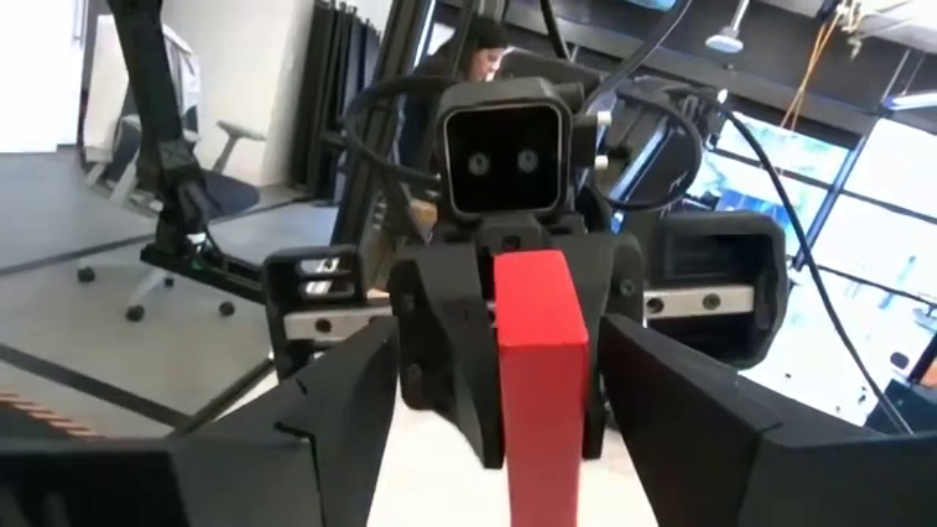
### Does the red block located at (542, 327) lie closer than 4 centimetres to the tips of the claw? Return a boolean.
True

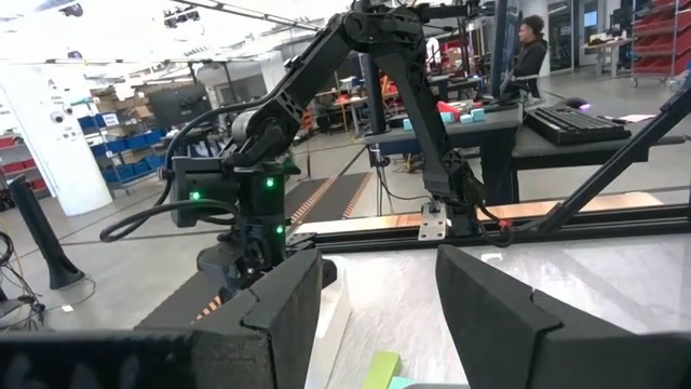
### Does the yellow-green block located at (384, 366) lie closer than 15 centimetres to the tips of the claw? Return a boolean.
False

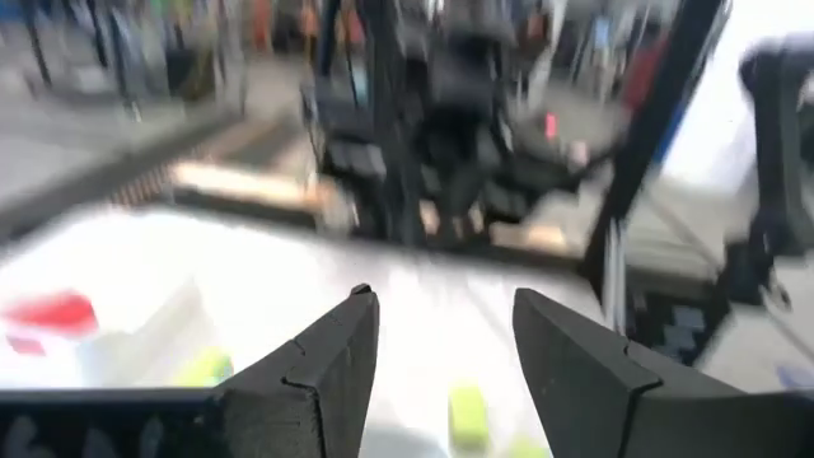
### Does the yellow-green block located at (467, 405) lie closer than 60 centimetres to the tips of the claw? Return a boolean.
True

